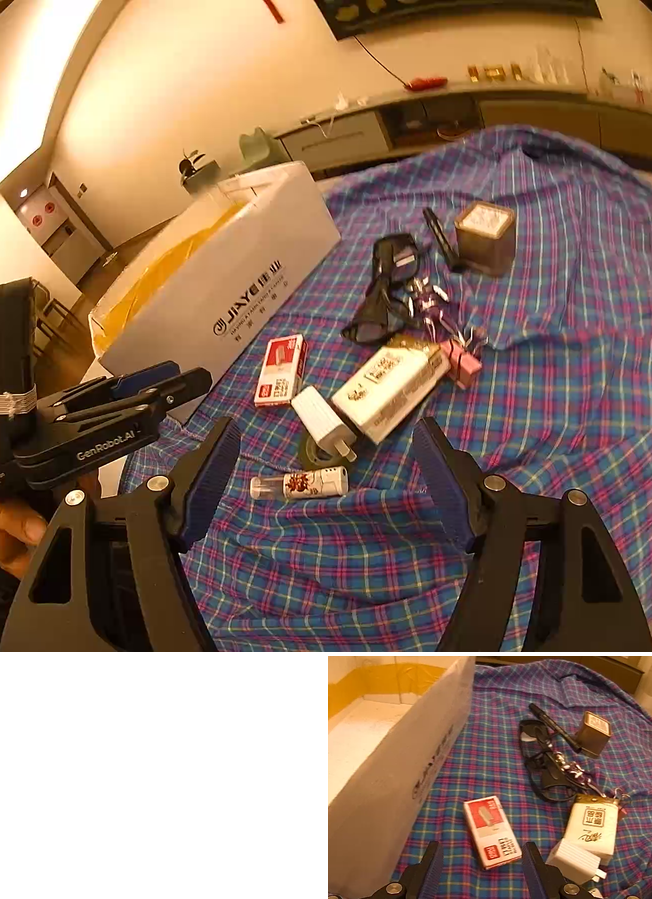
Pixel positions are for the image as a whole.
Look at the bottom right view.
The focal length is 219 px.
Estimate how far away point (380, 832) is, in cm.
13.8
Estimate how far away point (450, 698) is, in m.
0.203
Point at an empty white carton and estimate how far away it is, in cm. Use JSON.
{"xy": [384, 754], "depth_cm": 11.7}
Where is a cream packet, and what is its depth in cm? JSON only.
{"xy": [591, 825], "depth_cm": 18.8}
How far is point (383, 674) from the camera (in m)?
0.306
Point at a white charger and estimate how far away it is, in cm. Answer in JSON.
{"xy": [571, 860], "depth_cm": 16.8}
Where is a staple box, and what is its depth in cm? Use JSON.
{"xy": [492, 833], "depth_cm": 20.1}
